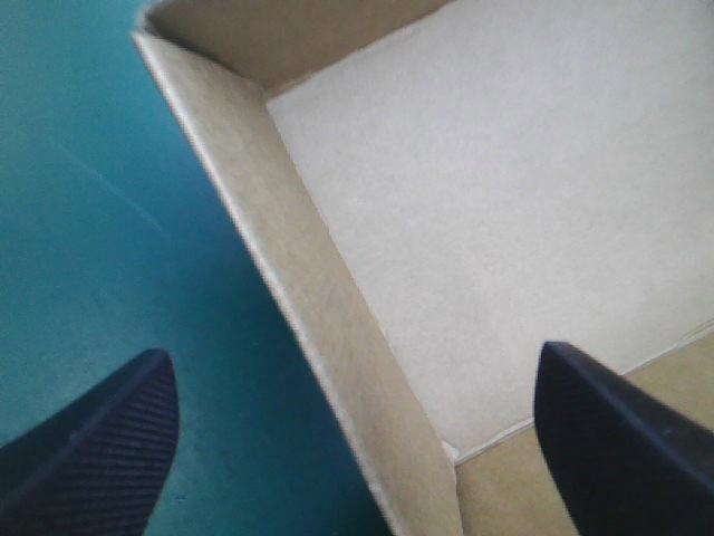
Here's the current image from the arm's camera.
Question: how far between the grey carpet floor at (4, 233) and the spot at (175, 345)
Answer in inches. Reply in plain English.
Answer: I can't find the grey carpet floor in this picture.

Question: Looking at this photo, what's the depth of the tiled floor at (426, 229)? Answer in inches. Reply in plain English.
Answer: No tiled floor in view, so I can't say.

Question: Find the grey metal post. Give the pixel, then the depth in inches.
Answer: I don't see the grey metal post anywhere in the frame.

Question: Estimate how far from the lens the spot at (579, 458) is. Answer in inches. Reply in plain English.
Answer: The estimated depth of the spot at (579, 458) from the camera is 4.0 inches.

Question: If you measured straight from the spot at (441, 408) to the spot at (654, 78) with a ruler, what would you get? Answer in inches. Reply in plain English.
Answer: The vector from the spot at (441, 408) to the spot at (654, 78) has a length of 6.8 inches.

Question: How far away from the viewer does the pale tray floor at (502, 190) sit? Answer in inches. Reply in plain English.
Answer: The estimated depth of the pale tray floor at (502, 190) from the camera is 9.5 inches.

